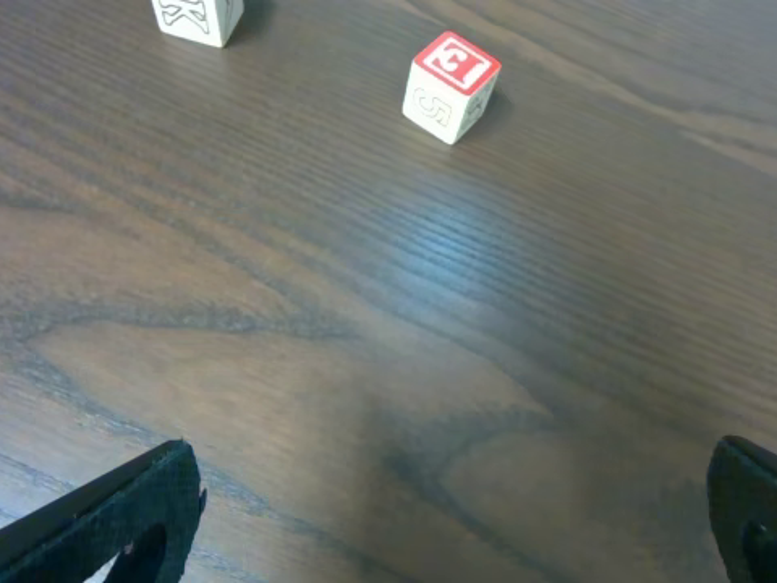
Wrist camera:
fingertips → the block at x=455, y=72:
17.8 centimetres
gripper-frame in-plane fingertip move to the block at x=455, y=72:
right: 0.3 centimetres, up: 6.3 centimetres
